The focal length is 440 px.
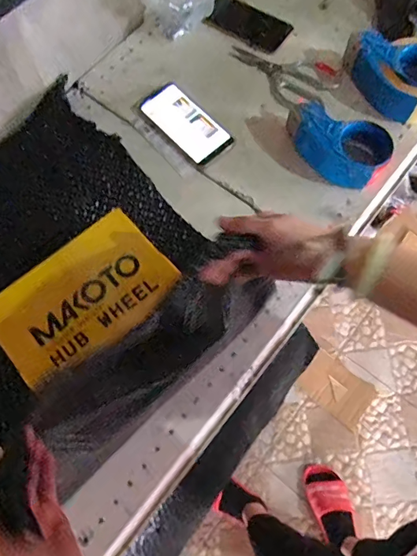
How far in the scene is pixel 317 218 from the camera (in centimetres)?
66.4

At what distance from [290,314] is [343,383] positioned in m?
0.84

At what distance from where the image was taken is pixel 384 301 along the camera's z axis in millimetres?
409

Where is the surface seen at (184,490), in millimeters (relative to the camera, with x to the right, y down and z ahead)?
(-42, 375, 776)

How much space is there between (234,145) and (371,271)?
0.39 m

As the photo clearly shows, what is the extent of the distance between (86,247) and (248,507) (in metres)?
0.89

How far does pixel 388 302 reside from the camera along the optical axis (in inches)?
16.01

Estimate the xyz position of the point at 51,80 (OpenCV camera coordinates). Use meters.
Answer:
(-0.254, -0.320, 0.713)

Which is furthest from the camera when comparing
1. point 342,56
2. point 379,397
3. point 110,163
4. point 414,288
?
point 379,397

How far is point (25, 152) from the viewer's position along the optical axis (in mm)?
670

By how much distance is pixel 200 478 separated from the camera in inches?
31.28

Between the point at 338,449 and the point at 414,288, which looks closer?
the point at 414,288

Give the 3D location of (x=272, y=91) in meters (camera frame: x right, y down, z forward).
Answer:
(0.108, -0.314, 0.739)

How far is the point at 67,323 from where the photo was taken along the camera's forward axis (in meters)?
0.50

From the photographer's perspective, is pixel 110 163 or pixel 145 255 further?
pixel 110 163

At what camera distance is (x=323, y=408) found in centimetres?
130.0

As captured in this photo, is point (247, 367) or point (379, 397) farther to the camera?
point (379, 397)

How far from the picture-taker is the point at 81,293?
509 millimetres

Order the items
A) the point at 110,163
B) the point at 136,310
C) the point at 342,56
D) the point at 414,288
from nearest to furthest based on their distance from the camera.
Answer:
the point at 414,288 < the point at 136,310 < the point at 110,163 < the point at 342,56

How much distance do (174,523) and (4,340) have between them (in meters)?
0.47

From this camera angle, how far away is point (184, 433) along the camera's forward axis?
558 millimetres

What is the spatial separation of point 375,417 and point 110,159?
1083mm

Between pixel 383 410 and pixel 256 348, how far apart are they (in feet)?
2.94
